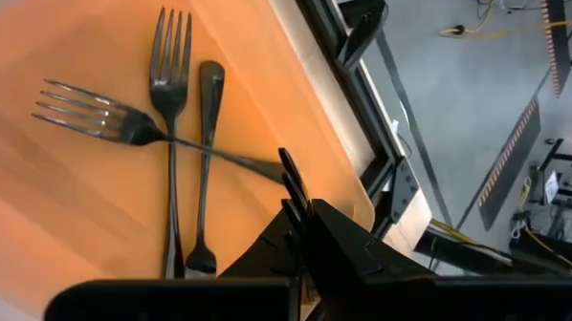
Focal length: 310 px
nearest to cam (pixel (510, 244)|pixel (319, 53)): pixel (319, 53)
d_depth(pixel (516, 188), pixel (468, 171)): 0.8 m
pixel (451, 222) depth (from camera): 2.5 m
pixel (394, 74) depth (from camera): 1.8 m
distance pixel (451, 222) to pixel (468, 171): 0.4 m
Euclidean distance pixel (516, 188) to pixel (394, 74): 2.5 m
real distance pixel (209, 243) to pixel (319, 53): 0.2 m
